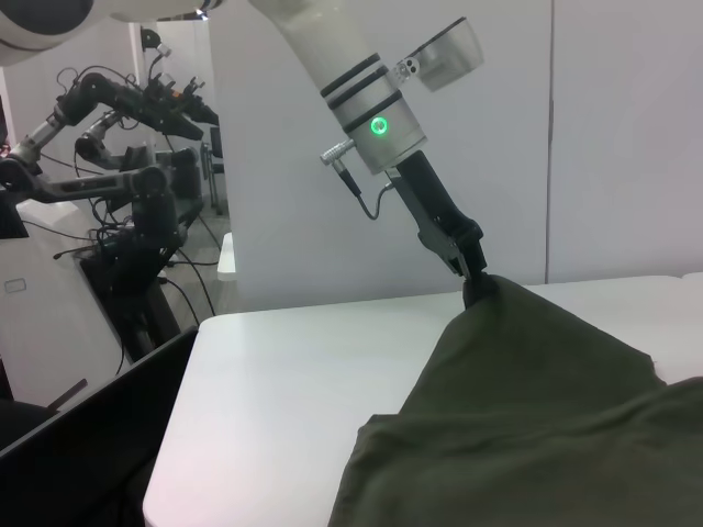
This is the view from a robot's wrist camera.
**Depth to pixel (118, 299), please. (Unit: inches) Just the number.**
73.4

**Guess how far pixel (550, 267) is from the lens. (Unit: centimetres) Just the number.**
87.2

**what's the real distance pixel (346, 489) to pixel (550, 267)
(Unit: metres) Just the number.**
0.533

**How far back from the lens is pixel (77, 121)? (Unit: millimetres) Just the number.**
1456

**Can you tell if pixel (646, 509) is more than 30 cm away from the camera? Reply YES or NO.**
YES

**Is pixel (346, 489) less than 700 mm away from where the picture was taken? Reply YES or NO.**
YES

